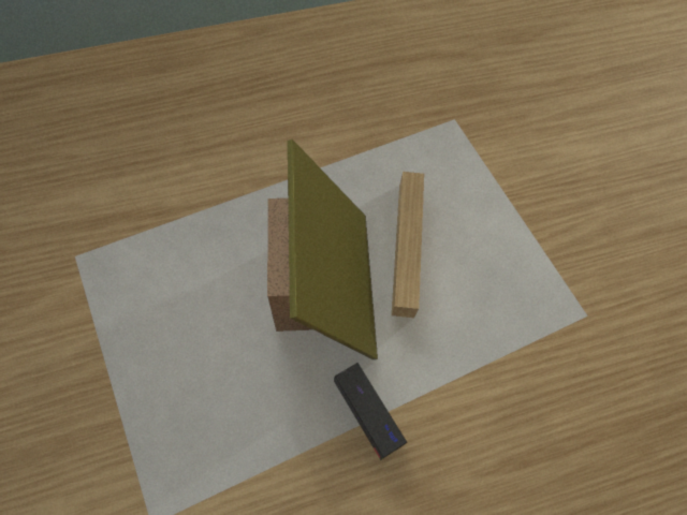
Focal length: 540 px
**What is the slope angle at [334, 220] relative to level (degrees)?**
62

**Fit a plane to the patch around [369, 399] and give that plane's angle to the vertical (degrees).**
90

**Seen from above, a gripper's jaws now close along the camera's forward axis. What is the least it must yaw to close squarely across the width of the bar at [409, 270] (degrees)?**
84

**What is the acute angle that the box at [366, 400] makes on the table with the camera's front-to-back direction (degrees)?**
36

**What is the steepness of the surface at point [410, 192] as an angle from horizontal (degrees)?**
0

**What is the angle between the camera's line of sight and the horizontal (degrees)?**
65

